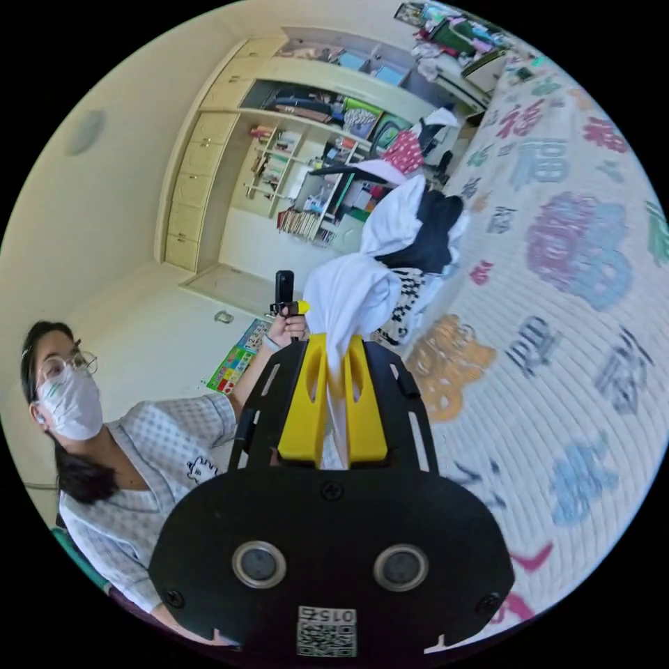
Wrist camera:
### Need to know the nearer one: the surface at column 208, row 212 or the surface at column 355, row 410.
The surface at column 355, row 410

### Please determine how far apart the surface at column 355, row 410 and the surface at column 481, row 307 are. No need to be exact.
32 cm

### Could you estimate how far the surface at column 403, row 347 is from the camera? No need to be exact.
46 cm

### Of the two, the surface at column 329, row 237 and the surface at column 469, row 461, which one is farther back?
The surface at column 329, row 237

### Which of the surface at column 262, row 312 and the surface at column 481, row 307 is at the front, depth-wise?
The surface at column 481, row 307

